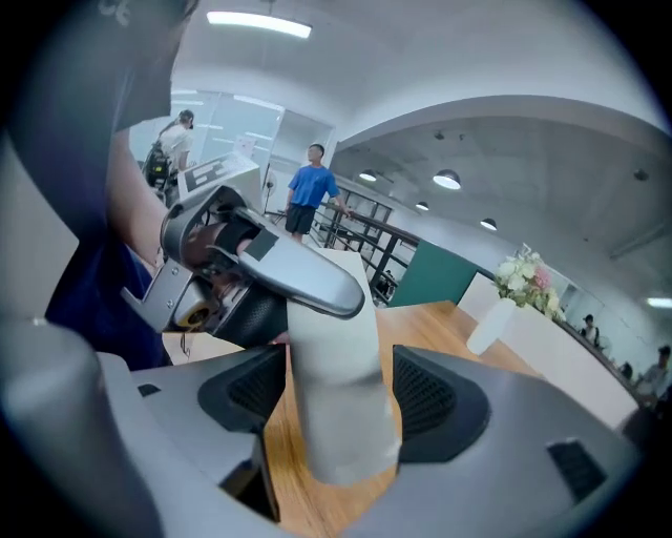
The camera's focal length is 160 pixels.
Q1. For point [351, 123] and point [210, 230], whose distance to the camera is larger?
A1. point [351, 123]

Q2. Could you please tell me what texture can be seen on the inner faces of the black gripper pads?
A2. The black pads have a fine, bumpy textured grip surface.

Q3. For the teal partition near [447, 277] and point [421, 316], which is farther from the camera?
A3. teal partition near [447, 277]

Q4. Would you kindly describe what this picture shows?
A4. A fisheye view shows a gripper around a pale, column-like object above a wooden surface, with another gripper-like device close by, a vase of flowers to the right, and people in the background of a bright indoor room.

Q5. Compare point [439, 262] with point [300, 249]: which one is closer to the camera?
A5. point [300, 249]

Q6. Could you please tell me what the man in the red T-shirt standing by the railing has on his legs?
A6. The man standing by the railing is actually wearing a blue T-shirt, and he has dark shorts on.

